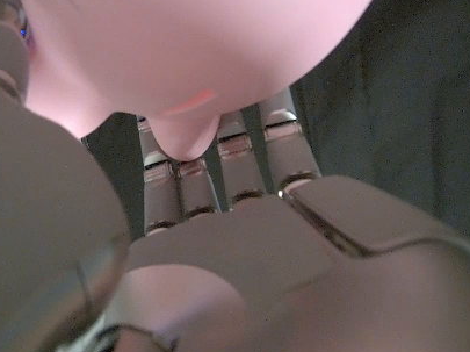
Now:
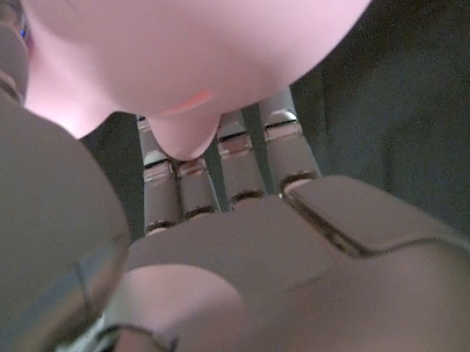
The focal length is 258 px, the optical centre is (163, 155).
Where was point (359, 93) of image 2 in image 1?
[402, 45]
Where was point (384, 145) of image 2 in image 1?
[432, 102]
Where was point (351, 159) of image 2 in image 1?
[391, 121]
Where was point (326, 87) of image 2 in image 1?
[363, 42]
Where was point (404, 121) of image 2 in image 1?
[457, 73]
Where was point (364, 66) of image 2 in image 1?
[410, 14]
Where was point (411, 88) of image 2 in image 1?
[467, 34]
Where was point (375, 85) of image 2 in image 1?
[422, 34]
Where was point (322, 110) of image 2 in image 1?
[358, 69]
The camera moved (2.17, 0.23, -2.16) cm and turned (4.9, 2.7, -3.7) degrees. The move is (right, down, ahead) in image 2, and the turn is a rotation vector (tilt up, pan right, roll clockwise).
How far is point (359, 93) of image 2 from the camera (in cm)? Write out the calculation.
Same point in image 1: (402, 45)
Lens distortion: small, but non-square pixels can throw off triangulation
Depth by eye ≈ 49.1 cm
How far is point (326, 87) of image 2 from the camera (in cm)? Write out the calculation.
Same point in image 1: (363, 42)
Lens distortion: small, but non-square pixels can throw off triangulation
Depth by eye ≈ 51.8 cm
